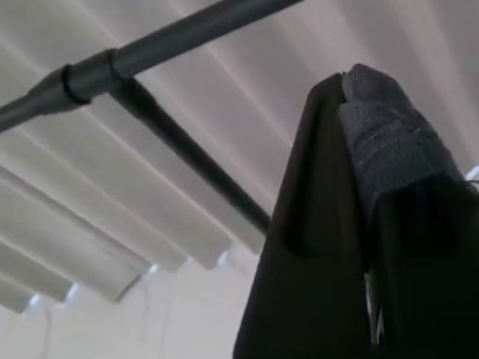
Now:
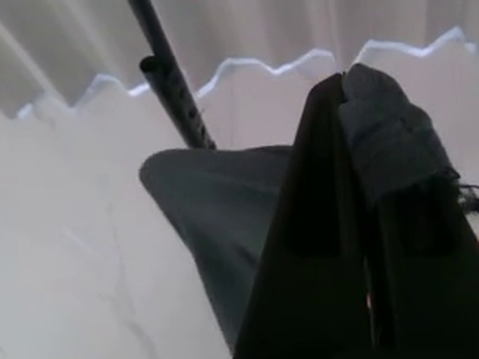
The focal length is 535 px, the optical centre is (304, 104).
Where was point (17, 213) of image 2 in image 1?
out of view
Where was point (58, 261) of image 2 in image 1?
out of view
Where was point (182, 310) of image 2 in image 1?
out of view
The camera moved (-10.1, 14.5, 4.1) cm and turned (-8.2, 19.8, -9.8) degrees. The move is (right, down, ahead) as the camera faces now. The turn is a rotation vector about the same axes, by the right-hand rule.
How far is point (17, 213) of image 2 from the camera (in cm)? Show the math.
Match in image 1: out of view, so can't triangulate
Depth by eye ≈ 135.4 cm
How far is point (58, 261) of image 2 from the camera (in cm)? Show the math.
Match in image 1: out of view, so can't triangulate
Depth by eye ≈ 127.4 cm
